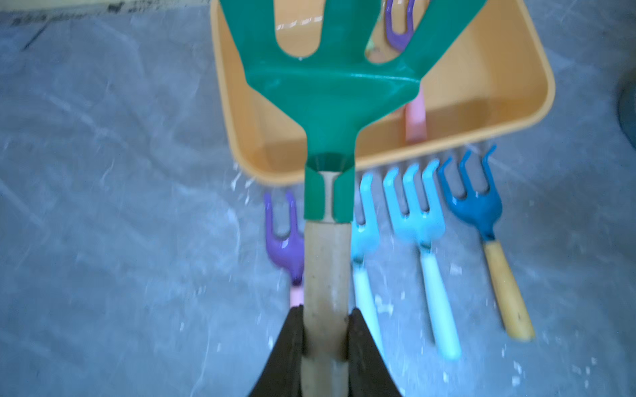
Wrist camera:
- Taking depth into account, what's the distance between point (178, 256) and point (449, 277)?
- 13.2 in
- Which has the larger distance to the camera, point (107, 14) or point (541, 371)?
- point (107, 14)
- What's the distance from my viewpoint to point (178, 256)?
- 11.1 in
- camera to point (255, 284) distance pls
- 10.9 in
